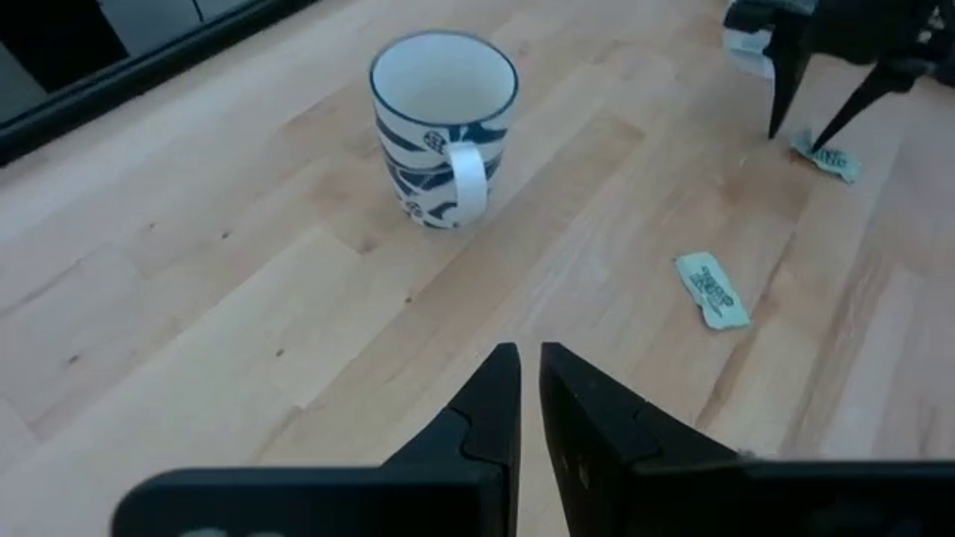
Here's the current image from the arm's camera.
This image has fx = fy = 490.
Input: Estimate the physical length of the pale green sachet @ 705,278 from the picture.
Output: Maybe 2.4 in.
Input: Tell me how far into the scene the blue-and-white mug @ 442,76 sits, measured from the camera.
Output: That's 12.2 in.
